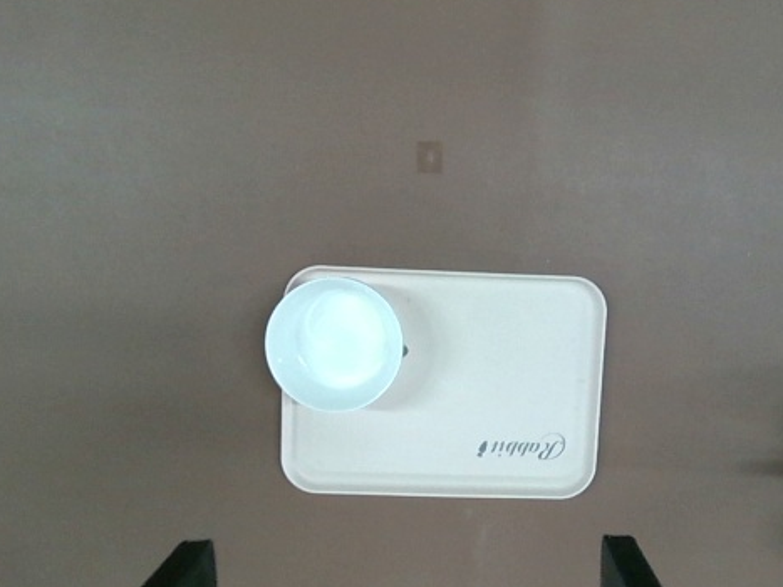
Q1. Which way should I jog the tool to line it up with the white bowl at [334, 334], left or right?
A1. Left.

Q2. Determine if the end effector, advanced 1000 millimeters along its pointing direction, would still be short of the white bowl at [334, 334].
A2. No.

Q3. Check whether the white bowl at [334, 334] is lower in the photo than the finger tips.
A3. No.

